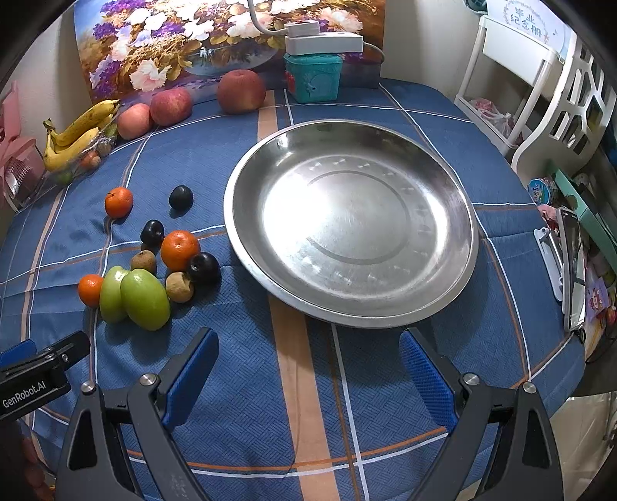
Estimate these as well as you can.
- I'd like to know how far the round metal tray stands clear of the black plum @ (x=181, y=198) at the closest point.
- 0.053 metres
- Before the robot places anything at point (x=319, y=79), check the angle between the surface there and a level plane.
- 89°
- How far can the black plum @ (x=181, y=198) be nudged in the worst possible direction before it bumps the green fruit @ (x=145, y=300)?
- 0.087 metres
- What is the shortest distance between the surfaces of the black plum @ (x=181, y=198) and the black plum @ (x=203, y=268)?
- 0.078 metres
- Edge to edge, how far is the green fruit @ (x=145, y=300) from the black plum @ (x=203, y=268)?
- 0.023 metres
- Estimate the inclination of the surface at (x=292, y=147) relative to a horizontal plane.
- 53°
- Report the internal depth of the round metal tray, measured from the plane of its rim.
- 0.031 metres
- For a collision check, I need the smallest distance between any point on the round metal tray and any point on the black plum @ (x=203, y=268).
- 0.018 metres
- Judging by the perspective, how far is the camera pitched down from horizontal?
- 62°
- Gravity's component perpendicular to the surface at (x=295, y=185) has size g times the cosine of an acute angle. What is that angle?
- 3°
